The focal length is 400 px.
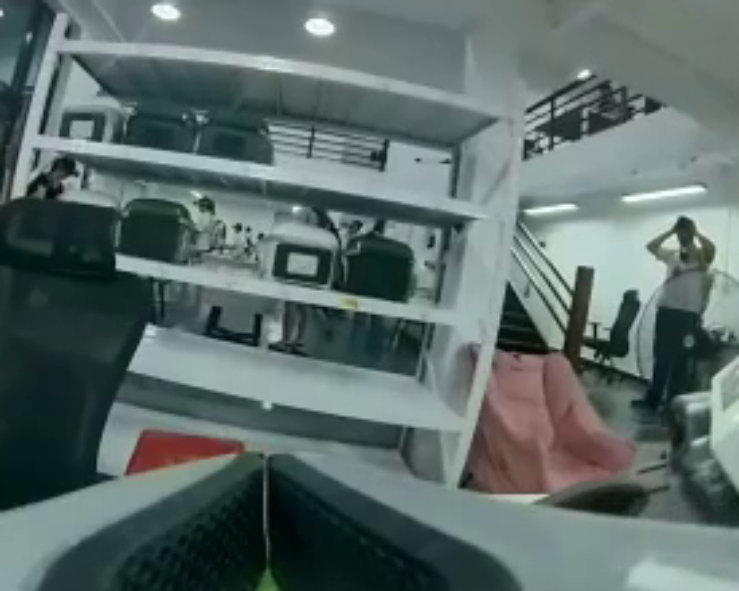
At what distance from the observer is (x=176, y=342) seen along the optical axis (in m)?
1.815

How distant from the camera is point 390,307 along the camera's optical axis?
1589 millimetres

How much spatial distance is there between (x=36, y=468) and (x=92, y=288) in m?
0.436

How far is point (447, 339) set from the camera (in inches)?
84.67

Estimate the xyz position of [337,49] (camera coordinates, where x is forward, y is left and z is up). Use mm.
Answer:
(3063, 192, 2053)

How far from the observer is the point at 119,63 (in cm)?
128.5

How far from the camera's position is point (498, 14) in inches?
84.93

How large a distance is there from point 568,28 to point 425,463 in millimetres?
2576

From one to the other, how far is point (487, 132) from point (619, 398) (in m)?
3.937

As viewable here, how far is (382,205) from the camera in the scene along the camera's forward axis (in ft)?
5.619

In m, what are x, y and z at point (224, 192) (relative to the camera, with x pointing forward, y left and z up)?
(1.976, 0.745, 0.543)

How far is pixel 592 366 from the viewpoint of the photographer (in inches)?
211.74

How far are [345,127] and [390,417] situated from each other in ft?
4.747

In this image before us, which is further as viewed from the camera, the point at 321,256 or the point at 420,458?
the point at 420,458

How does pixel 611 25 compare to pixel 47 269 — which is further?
pixel 611 25

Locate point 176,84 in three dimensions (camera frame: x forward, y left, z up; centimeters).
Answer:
(153.9, 84.1, 96.1)

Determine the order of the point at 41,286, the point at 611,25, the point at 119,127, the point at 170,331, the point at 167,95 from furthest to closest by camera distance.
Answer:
the point at 611,25 → the point at 170,331 → the point at 167,95 → the point at 119,127 → the point at 41,286

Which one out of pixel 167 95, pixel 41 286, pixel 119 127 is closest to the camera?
pixel 41 286

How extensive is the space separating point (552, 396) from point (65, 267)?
2.258 m

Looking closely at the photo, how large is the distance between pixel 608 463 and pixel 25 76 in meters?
8.050

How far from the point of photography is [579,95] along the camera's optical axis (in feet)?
17.349

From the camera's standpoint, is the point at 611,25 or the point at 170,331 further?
the point at 611,25

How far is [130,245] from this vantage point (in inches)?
56.68
